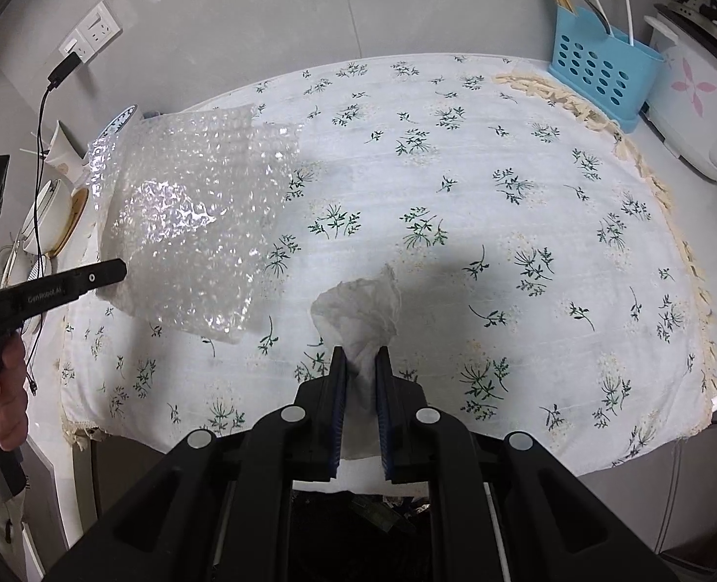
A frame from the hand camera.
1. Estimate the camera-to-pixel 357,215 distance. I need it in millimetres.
approx. 263 mm
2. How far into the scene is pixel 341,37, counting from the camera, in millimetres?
approx. 344 mm
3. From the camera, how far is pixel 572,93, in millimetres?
approx. 256 mm
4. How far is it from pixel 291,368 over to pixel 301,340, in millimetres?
approx. 23 mm
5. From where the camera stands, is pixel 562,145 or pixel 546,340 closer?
pixel 546,340
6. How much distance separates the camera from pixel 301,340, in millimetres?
approx. 230 mm
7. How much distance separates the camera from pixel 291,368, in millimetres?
approx. 224 mm
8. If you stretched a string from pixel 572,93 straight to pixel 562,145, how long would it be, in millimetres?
approx. 111 mm
